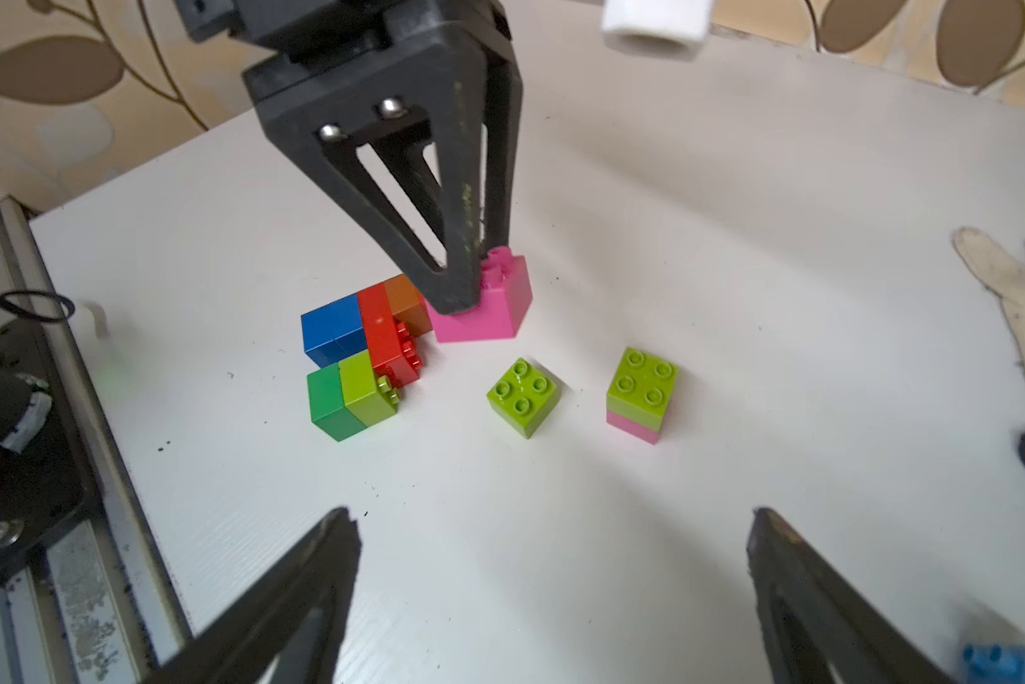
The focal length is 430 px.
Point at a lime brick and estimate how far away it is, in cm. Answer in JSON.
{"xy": [523, 396], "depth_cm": 25.9}
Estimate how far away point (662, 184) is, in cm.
38.6
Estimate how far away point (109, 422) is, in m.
0.291
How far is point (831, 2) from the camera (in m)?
0.471
